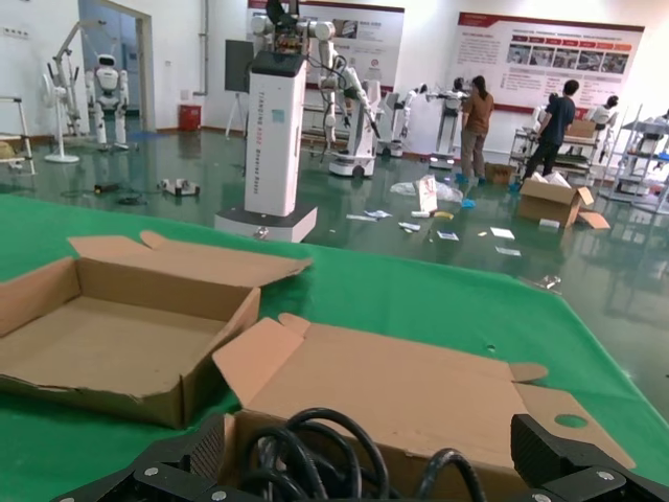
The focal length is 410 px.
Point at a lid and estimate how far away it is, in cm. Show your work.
Position in the image: (417, 388)
Edge pixels: (214, 360), (608, 435)
Span in pixels = sqrt((608 - 214)^2 + (435 - 360)^2) = 401 px
Real span: about 34.0 cm
Distance from the camera = focal length * real span / span in pixels = 410 * 34.0 / 401 = 34.8 cm
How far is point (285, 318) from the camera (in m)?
0.50
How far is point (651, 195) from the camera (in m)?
5.46
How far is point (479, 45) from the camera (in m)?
6.17
